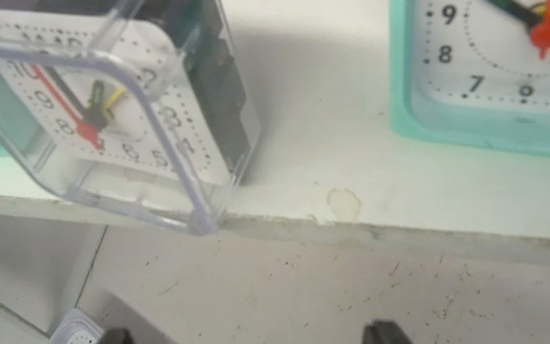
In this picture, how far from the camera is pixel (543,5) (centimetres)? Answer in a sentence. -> The camera is 9.5 cm from pixel (543,5).
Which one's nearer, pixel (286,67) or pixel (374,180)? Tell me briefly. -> Pixel (374,180), I think.
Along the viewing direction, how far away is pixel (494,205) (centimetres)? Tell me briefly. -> About 11.4 cm.
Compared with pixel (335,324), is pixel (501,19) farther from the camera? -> no
